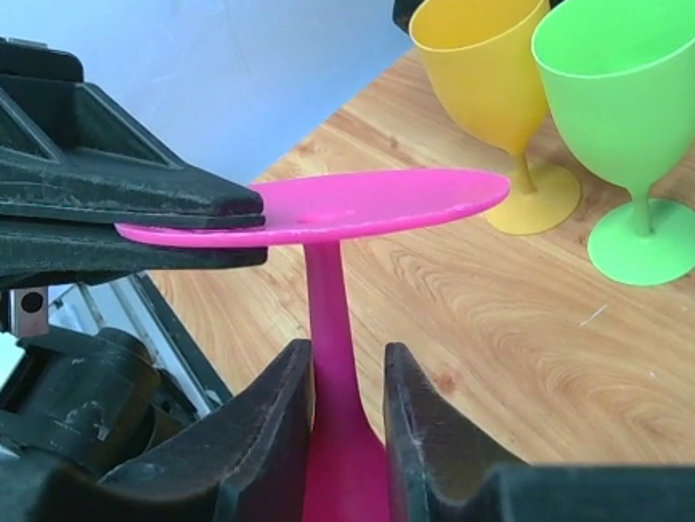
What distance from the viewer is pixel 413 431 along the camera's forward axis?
0.299 feet

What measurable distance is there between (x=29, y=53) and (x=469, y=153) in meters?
0.43

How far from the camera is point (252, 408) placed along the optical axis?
0.336ft

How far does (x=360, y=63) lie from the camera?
736 millimetres

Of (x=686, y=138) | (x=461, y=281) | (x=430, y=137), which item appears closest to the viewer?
(x=686, y=138)

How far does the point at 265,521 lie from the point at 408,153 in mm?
531

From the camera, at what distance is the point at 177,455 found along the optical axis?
0.08 meters

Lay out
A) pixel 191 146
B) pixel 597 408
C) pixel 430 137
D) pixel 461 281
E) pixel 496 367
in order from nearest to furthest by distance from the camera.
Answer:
pixel 597 408 → pixel 496 367 → pixel 461 281 → pixel 430 137 → pixel 191 146

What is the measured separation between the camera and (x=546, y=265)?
0.43m

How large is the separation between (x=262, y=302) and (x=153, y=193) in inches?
16.95

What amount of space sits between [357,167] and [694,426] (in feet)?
1.23

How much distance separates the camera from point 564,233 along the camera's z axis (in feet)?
1.46

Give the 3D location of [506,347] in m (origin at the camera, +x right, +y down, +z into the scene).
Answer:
(0.105, 0.057, 0.405)

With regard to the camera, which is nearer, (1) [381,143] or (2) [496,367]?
(2) [496,367]

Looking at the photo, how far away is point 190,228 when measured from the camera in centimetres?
11.2

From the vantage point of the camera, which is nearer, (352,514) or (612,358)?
(352,514)

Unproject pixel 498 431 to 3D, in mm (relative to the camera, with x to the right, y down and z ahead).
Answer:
(91, 103, 370)

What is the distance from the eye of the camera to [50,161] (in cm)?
11.8

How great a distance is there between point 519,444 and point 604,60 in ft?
0.74

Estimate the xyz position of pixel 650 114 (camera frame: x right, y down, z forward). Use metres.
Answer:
(0.144, -0.070, 0.291)

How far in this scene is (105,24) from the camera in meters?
0.59

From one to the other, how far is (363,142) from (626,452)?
1.287ft

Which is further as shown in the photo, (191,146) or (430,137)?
(191,146)
